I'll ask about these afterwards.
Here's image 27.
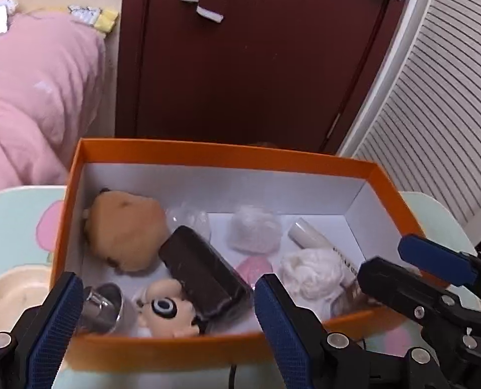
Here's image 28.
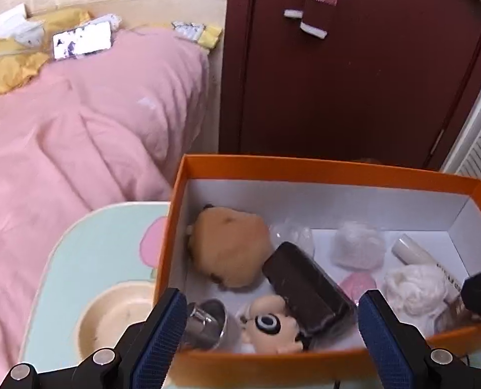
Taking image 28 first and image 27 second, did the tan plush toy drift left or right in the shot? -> Left.
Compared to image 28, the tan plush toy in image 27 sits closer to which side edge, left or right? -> Left.
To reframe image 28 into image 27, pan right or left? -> Right.
